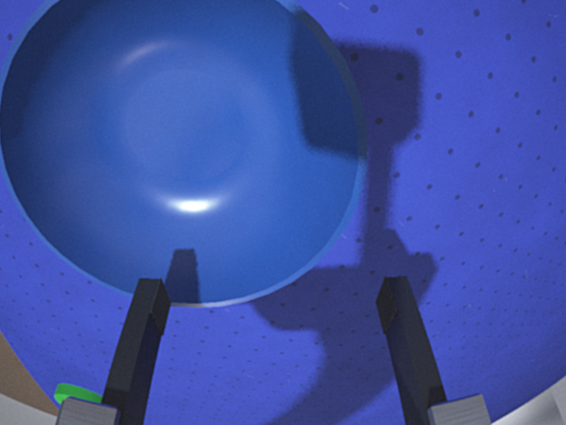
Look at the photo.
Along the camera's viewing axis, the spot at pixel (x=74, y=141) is 11.4 centimetres out.
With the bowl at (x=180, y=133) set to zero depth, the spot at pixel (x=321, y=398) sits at 20.1 centimetres.
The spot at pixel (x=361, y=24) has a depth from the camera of 10.8 centimetres.
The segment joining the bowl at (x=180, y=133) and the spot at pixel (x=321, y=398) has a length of 33.6 centimetres.
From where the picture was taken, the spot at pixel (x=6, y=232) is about 15.9 centimetres away.
